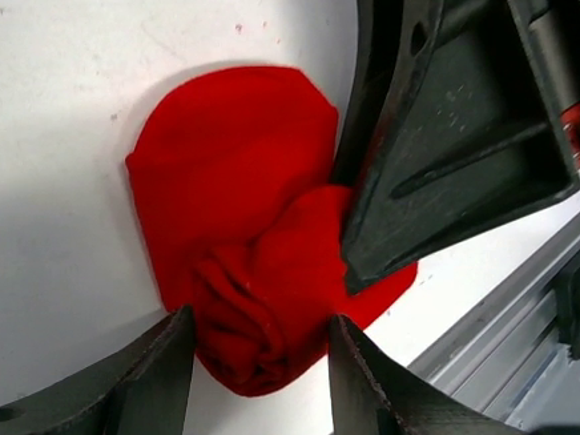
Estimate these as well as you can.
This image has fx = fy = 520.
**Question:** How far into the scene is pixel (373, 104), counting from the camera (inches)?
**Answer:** Depth: 7.2 in.

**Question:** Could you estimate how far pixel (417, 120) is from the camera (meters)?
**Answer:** I'd estimate 0.153 m.

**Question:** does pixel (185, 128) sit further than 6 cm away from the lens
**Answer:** Yes

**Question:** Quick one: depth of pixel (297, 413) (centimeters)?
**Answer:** 19.3 cm or so.

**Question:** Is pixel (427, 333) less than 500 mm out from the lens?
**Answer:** Yes

